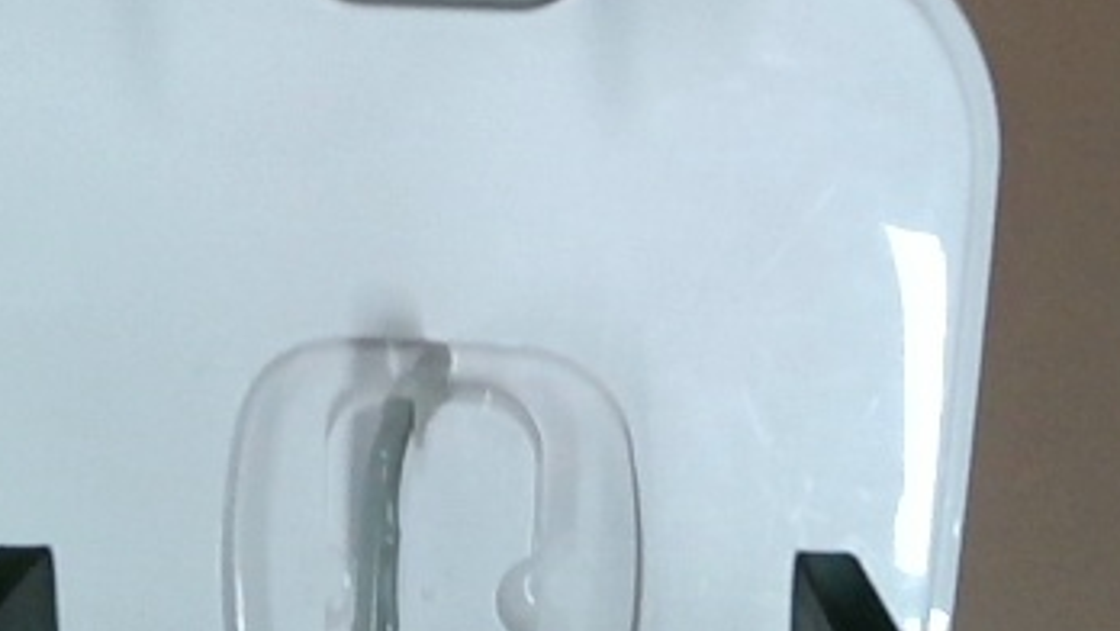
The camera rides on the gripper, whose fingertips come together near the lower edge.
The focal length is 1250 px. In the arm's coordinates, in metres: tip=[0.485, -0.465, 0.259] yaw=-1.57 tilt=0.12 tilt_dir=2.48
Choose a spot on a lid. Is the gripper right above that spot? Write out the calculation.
Lid: at (423, 342)
Spot straight below the gripper: (494, 333)
Gap right in the image ~ -0.016 m
Gap up in the image ~ -0.002 m
Image right, in the arm's axes = (cos(yaw), sin(yaw)) = (cos(-1.57), sin(-1.57)) = (0.001, -1.000)
Image up, in the arm's axes = (-sin(yaw), cos(yaw)) = (1.000, 0.001)
Move = gap right * image right + gap up * image up = -0.016 * (0.001, -1.000) + (-0.002) * (1.000, 0.001) = (-0.002, 0.016) m
Target = tip + move = (0.485, -0.465) + (-0.002, 0.016) = (0.483, -0.449) m
Length of the move = sqrt((-0.002)**2 + 0.016**2) = 0.016 m
Lined up (within 0.02 m)? 0.016 < 0.02, so yes
